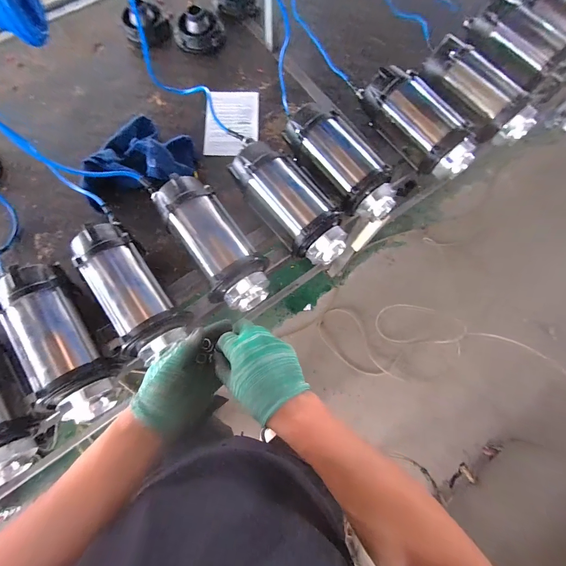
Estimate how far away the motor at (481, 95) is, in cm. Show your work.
Edges: (438, 45), (510, 121)
Physical size ≈ 26.3 cm
Apparent size = √((510 - 438)² + (121 - 45)²) = 105 px
Focal length ≈ 290 px
Depth = focal length × physical size / apparent size = 290 × 26.3 / 105 = 72.6 cm
